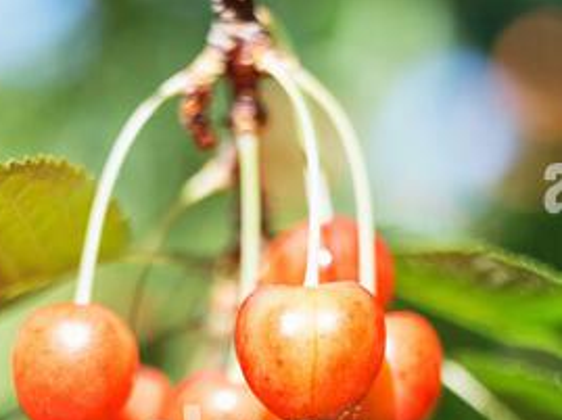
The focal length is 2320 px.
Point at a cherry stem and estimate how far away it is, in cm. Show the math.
Pixel: (247, 226)
Endpoints: (241, 379), (251, 132)
Size in pixels = √((251 − 241)² + (379 − 132)²) = 247 px
Real size ≈ 3.8 cm
Distance from the camera = focal length × real size ÷ size in pixels = 2320 × 3.8 ÷ 247 = 35.7 cm
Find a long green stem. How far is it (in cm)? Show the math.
Pixel: (113, 178)
Endpoints: (76, 301), (180, 72)
Size in pixels = √((180 − 76)² + (301 − 72)²) = 252 px
Real size ≈ 3.8 cm
Distance from the camera = focal length × real size ÷ size in pixels = 2320 × 3.8 ÷ 252 = 35.0 cm
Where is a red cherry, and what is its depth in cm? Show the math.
Pixel: (310, 347)
Endpoints: (239, 360), (383, 337)
Size in pixels = √((383 − 239)² + (360 − 337)²) = 146 px
Real size ≈ 2.0 cm
Distance from the camera = focal length × real size ÷ size in pixels = 2320 × 2.0 ÷ 146 = 31.8 cm
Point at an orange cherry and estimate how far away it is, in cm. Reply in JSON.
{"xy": [404, 383], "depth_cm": 34.4}
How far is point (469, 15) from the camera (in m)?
0.576
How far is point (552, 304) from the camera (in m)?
0.357
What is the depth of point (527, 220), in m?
0.516
